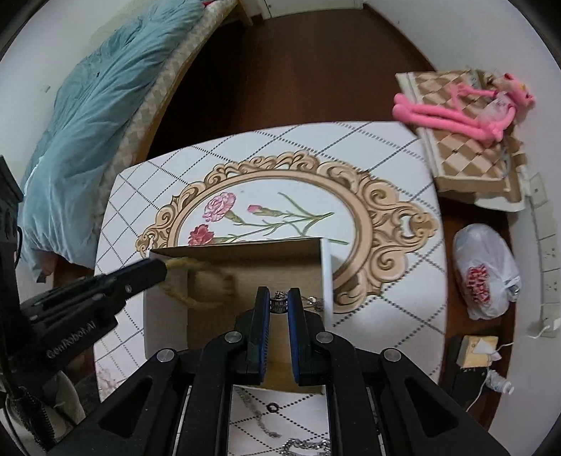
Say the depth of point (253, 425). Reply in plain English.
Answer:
Approximately 18.3 cm.
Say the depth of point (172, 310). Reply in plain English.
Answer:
Approximately 21.9 cm.
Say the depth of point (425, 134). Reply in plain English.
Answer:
Approximately 47.5 cm.
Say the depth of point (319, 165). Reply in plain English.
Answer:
Approximately 25.7 cm.
